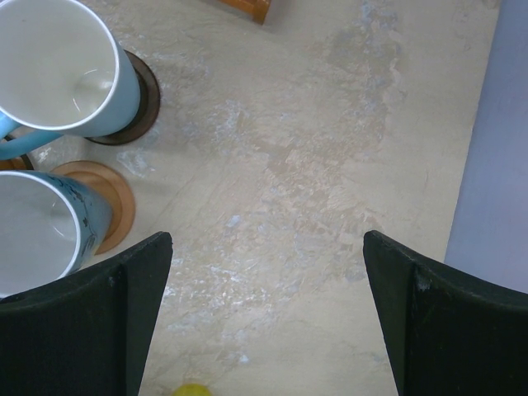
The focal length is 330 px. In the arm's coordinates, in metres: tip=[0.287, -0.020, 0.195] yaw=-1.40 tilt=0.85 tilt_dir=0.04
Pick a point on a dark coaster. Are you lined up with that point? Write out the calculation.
Dark coaster: at (145, 117)
Spot straight below the gripper: (242, 208)
Error right in the image ≈ -0.091 m
Error up in the image ≈ 0.089 m
Image right, in the arm's axes = (cos(yaw), sin(yaw)) = (cos(-1.40), sin(-1.40)) = (0.170, -0.985)
Image up, in the arm's axes = (-sin(yaw), cos(yaw)) = (0.985, 0.170)
Move = error right × image right + error up × image up = -0.091 × (0.170, -0.985) + 0.089 × (0.985, 0.170) = (0.072, 0.105) m
Goal = tip + move = (0.287, -0.020) + (0.072, 0.105) = (0.359, 0.085) m
Distance to move = √(0.072² + 0.105²) = 0.127 m
Lined up (within 0.02 m)? 0.127 ≥ 0.02, so no
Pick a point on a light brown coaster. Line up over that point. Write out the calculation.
Light brown coaster: at (96, 175)
Spot straight below the gripper: (242, 208)
Error right in the image ≈ -0.138 m
Error up in the image ≈ 0.034 m
Image right, in the arm's axes = (cos(yaw), sin(yaw)) = (cos(-1.40), sin(-1.40)) = (0.170, -0.985)
Image up, in the arm's axes = (-sin(yaw), cos(yaw)) = (0.985, 0.170)
Move = error right × image right + error up × image up = -0.138 × (0.170, -0.985) + 0.034 × (0.985, 0.170) = (0.010, 0.142) m
Goal = tip + move = (0.287, -0.020) + (0.010, 0.142) = (0.297, 0.122) m
Distance to move = √(0.010² + 0.142²) = 0.142 m
Lined up already (within 0.02 m)? 0.142 ≥ 0.02, so no
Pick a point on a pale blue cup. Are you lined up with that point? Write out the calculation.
Pale blue cup: at (68, 80)
Spot straight below the gripper: (242, 208)
Error right in the image ≈ -0.150 m
Error up in the image ≈ 0.115 m
Image right, in the arm's axes = (cos(yaw), sin(yaw)) = (cos(-1.40), sin(-1.40)) = (0.170, -0.985)
Image up, in the arm's axes = (-sin(yaw), cos(yaw)) = (0.985, 0.170)
Move = error right × image right + error up × image up = -0.150 × (0.170, -0.985) + 0.115 × (0.985, 0.170) = (0.088, 0.167) m
Goal = tip + move = (0.287, -0.020) + (0.088, 0.167) = (0.375, 0.147) m
Distance to move = √(0.088² + 0.167²) = 0.189 m
Lined up (within 0.02 m)? 0.189 ≥ 0.02, so no
